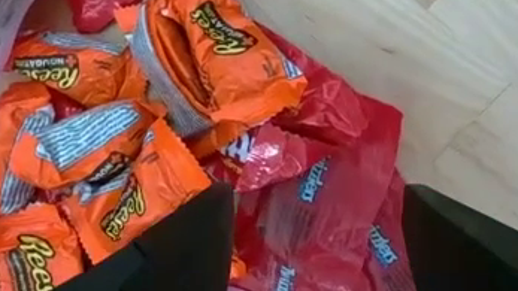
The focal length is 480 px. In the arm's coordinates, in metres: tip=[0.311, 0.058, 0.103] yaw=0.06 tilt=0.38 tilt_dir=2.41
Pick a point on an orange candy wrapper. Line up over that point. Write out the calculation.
Orange candy wrapper: pixel (20, 261)
Where the gripper would land: (360, 143)
Error right in the picture ~ -0.158 m
Error up in the picture ~ -0.062 m
Picture right, in the arm's axes = (cos(yaw), sin(yaw)) = (cos(0.06), sin(0.06)) = (0.998, 0.060)
Picture up, in the arm's axes = (-sin(yaw), cos(yaw)) = (-0.060, 0.998)
Move = error right * picture right + error up * picture up = -0.158 * (0.998, 0.060) + (-0.062) * (-0.060, 0.998) = (-0.154, -0.071) m
Target = tip + move = (0.311, 0.058) + (-0.154, -0.071) = (0.157, -0.013) m
Length of the move = sqrt((-0.154)**2 + (-0.071)**2) = 0.170 m
Lined up before moving (within 0.02 m)? 0.170 >= 0.02, so no
